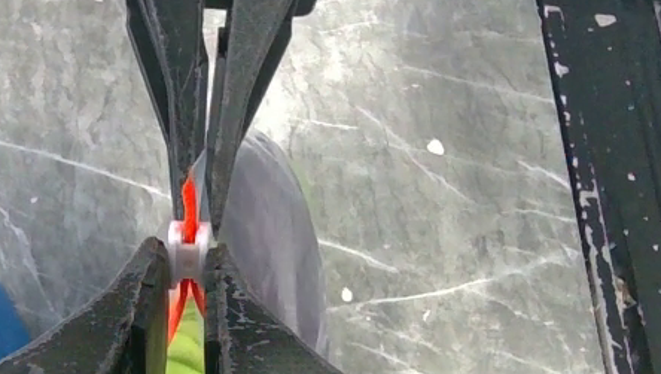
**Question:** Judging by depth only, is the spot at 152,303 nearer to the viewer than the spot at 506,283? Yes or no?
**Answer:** yes

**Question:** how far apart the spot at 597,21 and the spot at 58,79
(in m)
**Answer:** approx. 0.364 m

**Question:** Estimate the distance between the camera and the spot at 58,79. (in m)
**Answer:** approx. 0.451 m

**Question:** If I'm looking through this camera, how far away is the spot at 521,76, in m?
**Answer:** approx. 0.424 m

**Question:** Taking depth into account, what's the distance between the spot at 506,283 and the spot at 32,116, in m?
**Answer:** approx. 0.340 m

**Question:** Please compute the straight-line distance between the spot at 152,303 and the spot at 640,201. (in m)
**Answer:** approx. 0.355 m

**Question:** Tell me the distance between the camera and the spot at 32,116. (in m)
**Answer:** approx. 0.445 m

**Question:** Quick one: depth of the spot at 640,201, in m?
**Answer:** approx. 0.396 m

